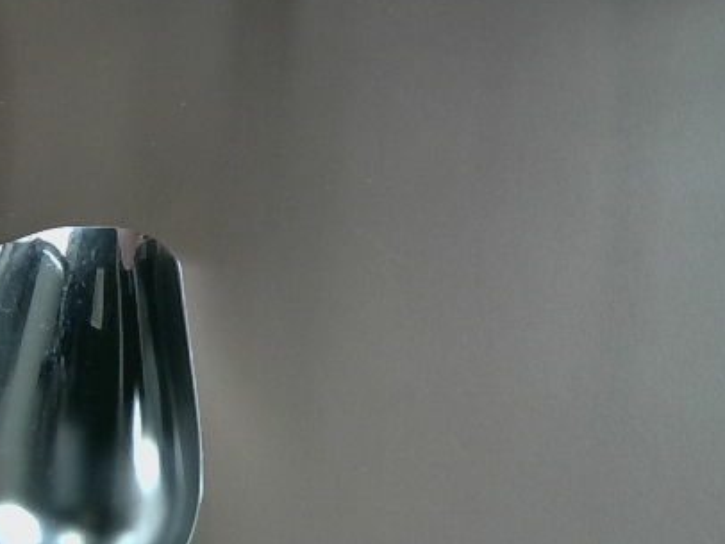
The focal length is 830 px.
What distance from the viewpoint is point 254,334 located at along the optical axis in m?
0.32

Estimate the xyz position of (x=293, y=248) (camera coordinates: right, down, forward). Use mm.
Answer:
(-27, -9, 321)

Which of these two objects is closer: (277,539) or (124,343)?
(124,343)

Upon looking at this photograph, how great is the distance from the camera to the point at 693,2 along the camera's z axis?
334 millimetres

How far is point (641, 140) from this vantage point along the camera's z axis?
331mm

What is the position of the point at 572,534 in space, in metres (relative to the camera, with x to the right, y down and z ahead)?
(0.081, 0.102, 0.324)

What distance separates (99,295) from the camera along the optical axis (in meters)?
0.30

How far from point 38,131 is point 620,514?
0.891 ft

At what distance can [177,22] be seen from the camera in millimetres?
322

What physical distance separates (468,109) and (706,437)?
0.513 feet

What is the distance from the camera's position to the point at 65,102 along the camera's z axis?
0.32 meters

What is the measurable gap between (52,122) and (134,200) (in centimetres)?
4.5

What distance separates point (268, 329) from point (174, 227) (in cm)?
5.4

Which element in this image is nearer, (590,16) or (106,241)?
(106,241)

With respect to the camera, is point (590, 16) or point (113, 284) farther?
point (590, 16)

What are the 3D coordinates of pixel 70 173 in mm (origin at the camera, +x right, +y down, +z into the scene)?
(-114, -39, 317)

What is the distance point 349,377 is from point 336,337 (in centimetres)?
1.6

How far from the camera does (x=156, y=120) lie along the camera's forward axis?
12.59 inches

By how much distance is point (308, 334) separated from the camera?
32.1cm

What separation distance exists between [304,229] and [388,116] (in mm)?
54

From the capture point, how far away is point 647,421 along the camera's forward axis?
32.8 centimetres
